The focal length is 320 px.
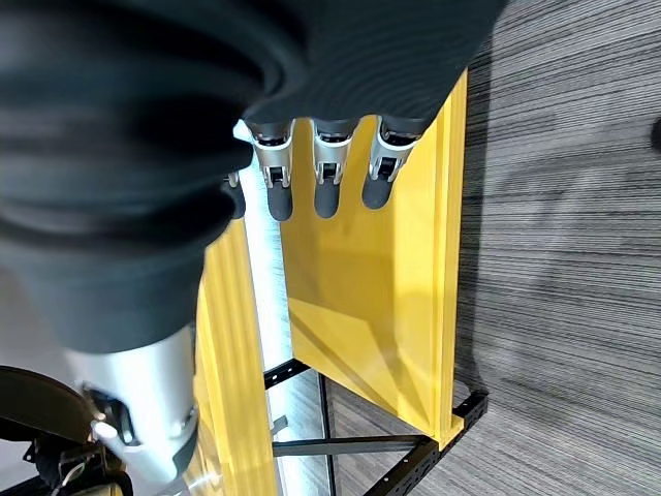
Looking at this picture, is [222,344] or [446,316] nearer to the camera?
[222,344]

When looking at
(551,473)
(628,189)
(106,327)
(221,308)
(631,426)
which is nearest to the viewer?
(106,327)

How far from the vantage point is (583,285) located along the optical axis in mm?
479

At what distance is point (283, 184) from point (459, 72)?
0.325 feet

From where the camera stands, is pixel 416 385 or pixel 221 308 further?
pixel 416 385

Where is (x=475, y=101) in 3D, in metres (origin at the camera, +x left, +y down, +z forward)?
(-0.258, -0.260, 0.523)

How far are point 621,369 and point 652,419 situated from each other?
0.077 meters

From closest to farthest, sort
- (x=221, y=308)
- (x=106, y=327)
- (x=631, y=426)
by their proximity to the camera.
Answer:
(x=106, y=327) → (x=221, y=308) → (x=631, y=426)

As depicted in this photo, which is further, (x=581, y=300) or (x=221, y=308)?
(x=581, y=300)

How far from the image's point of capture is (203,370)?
245mm

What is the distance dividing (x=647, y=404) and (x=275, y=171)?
24.52 inches

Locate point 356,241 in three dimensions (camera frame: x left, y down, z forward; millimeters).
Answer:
(-75, -40, 578)

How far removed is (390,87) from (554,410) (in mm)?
674

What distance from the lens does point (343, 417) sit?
3.477 feet

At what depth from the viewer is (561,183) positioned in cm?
46.7

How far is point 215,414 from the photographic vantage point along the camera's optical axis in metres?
0.258

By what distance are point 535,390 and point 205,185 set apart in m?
0.685

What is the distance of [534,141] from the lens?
0.478 meters

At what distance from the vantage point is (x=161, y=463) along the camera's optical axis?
9.7cm

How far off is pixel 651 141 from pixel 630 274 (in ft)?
0.562

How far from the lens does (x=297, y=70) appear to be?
6.2cm

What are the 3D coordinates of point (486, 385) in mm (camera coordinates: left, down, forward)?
(-332, 236, 630)

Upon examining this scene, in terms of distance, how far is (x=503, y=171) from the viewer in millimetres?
519
